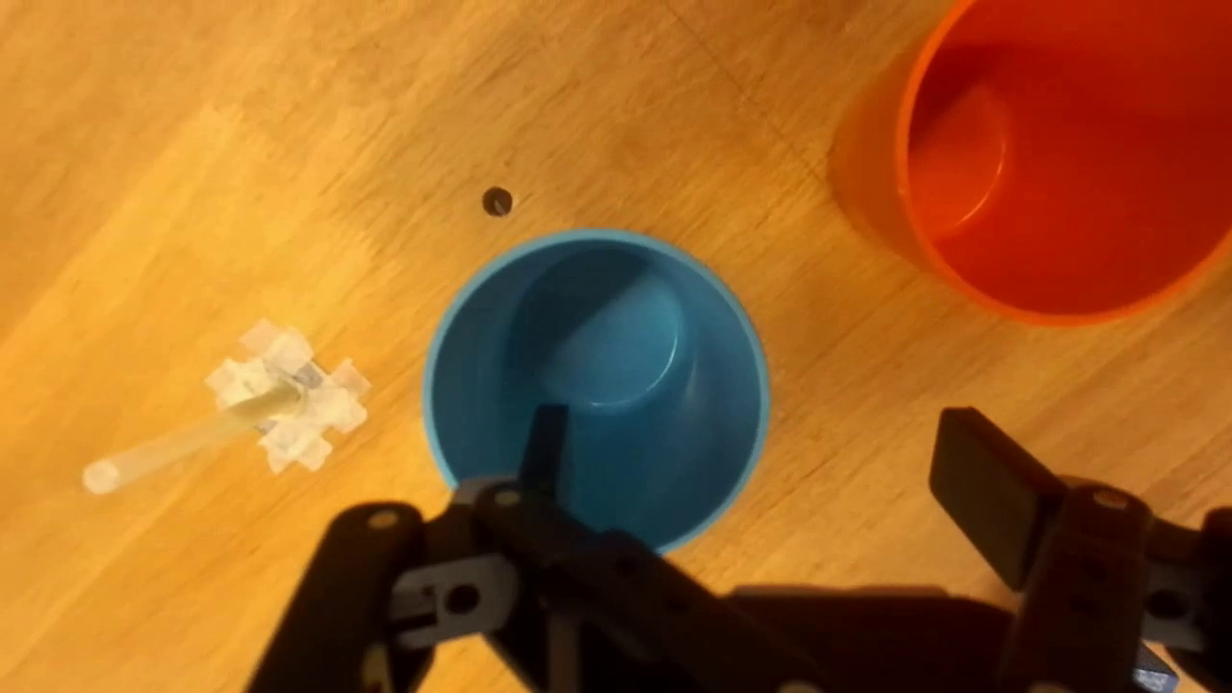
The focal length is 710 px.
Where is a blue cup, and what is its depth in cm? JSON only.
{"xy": [592, 325], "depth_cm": 24.0}
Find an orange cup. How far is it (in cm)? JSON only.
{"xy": [1033, 152], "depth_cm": 21.3}
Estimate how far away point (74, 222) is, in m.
0.237
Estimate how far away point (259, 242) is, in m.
0.238
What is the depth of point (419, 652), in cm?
11.1
